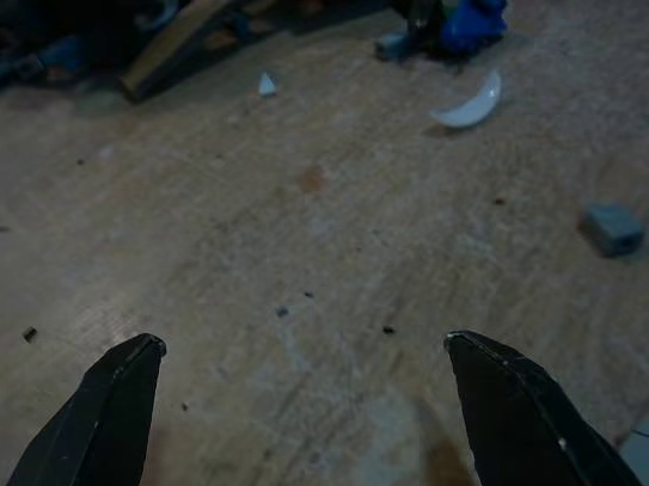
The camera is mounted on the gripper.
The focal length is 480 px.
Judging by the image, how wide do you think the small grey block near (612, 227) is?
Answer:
Around 0.020m
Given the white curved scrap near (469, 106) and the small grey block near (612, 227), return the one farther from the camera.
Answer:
The white curved scrap
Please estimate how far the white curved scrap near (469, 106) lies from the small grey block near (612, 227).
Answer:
Around 0.081m
